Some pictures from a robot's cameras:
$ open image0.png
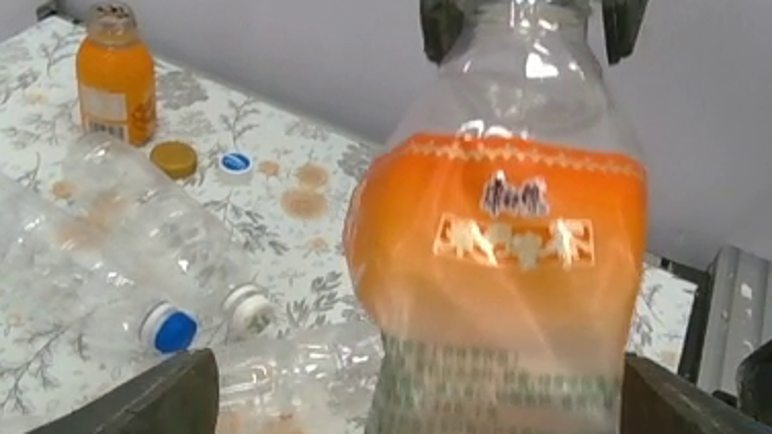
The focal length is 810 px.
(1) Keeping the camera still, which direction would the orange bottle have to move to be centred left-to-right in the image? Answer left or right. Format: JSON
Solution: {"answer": "right"}
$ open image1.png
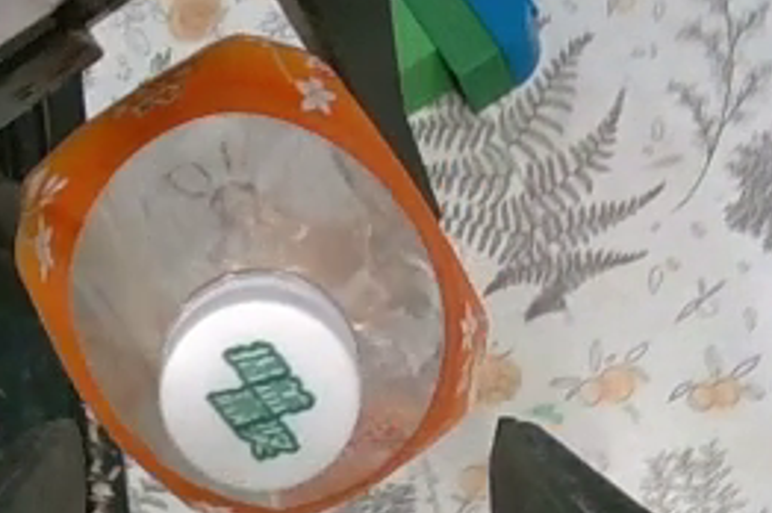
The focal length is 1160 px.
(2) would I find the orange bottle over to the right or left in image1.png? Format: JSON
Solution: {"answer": "left"}
